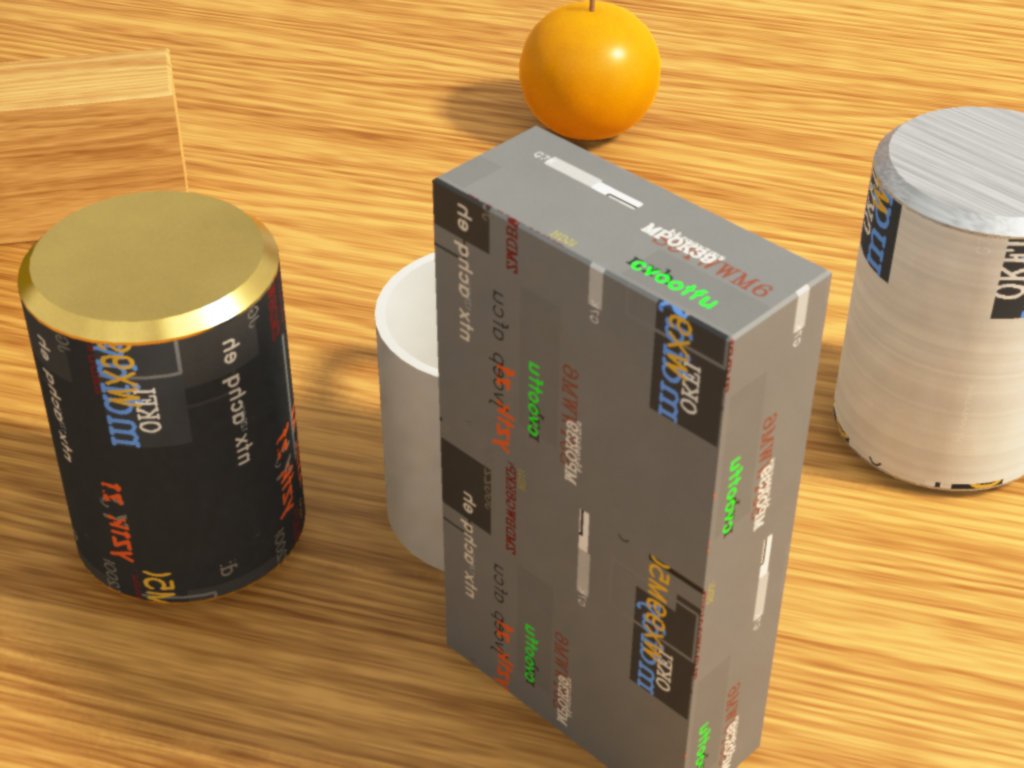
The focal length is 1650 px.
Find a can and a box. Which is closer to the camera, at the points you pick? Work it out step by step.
Can: pixel (168, 392), depth ≈ 45.7 cm
Box: pixel (618, 448), depth ≈ 39.3 cm
Comparison: 39.3 < 45.7
Closer to the camera: box
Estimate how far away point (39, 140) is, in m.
0.642
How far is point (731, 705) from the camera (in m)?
0.441
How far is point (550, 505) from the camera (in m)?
0.425
